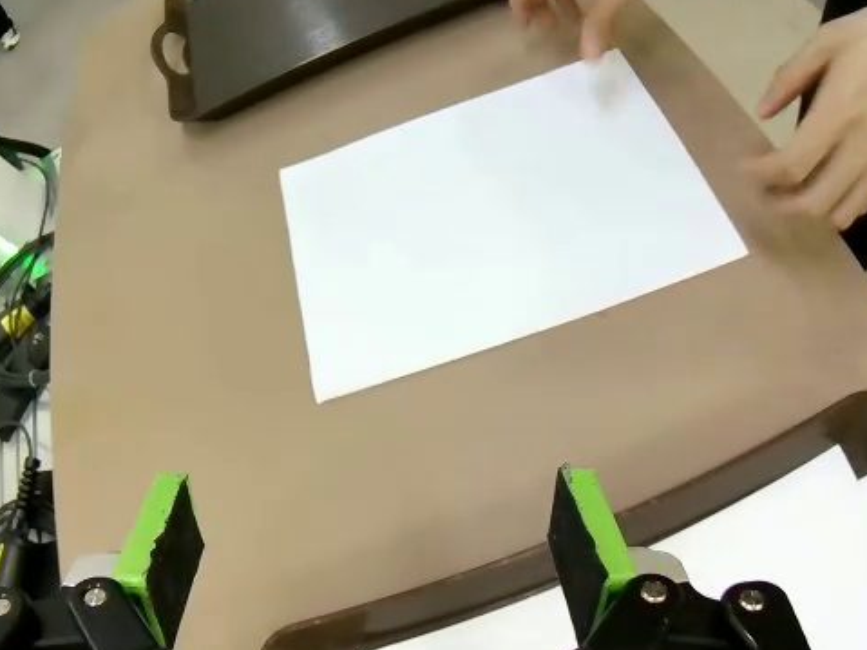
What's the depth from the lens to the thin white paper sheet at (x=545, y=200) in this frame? about 0.443 meters
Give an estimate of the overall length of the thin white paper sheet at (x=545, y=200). about 0.300 meters
